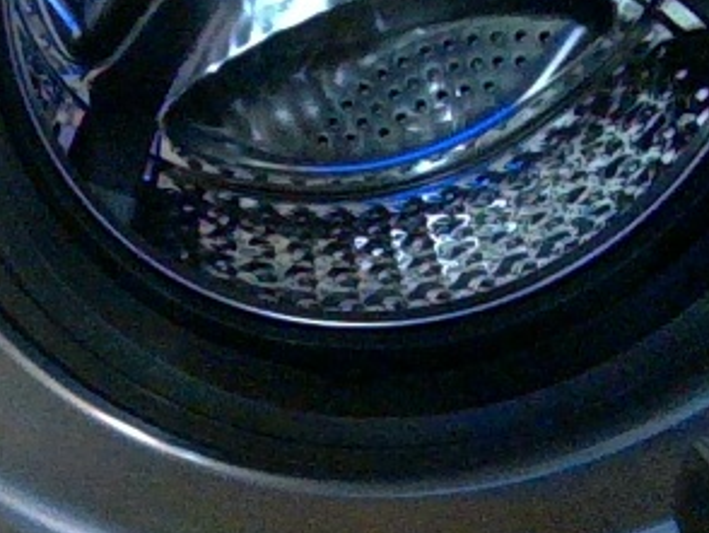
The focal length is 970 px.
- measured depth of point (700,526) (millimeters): 100
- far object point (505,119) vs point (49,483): point (505,119)
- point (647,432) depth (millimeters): 431
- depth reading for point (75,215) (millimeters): 423
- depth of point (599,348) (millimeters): 442
